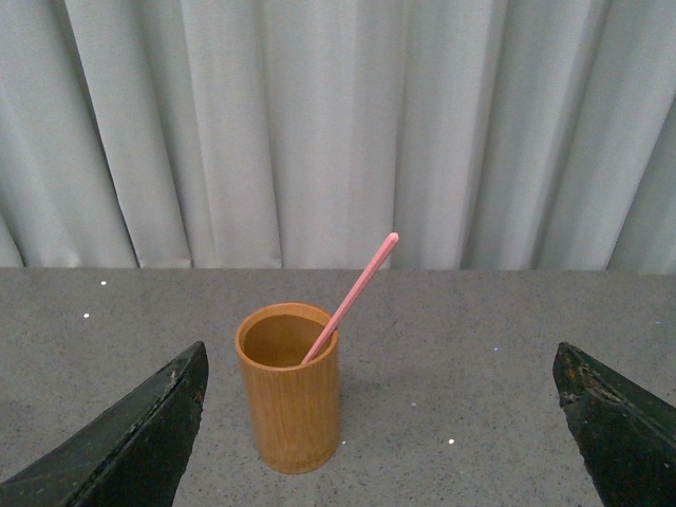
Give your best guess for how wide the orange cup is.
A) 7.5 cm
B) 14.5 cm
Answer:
A) 7.5 cm
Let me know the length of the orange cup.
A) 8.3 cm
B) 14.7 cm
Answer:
B) 14.7 cm
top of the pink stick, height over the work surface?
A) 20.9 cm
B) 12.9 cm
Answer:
A) 20.9 cm
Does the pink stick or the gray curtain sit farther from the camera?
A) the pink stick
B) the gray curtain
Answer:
B) the gray curtain
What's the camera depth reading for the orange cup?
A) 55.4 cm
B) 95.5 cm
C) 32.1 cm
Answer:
C) 32.1 cm
